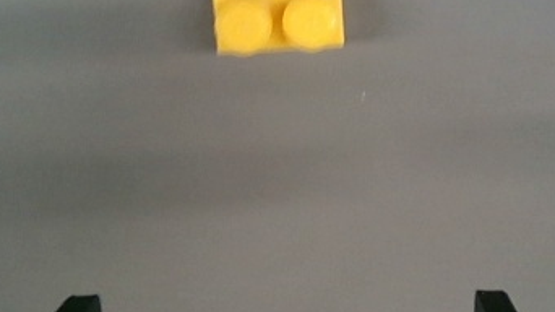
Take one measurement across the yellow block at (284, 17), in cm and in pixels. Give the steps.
Real size ≈ 6.0 cm
Edge pixels: (214, 22), (342, 14)
Size in pixels = √((342 − 214)² + (22 − 14)²) = 128 px
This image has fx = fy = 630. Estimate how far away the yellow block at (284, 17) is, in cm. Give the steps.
Depth = focal length × real size ÷ size in pixels = 630 × 6.0 ÷ 128 = 29.5 cm
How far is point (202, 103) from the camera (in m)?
0.353
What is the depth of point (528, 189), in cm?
37.3
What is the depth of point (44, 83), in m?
0.346
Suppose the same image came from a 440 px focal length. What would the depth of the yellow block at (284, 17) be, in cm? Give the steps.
Depth = focal length × real size ÷ size in pixels = 440 × 6.0 ÷ 128 = 20.6 cm
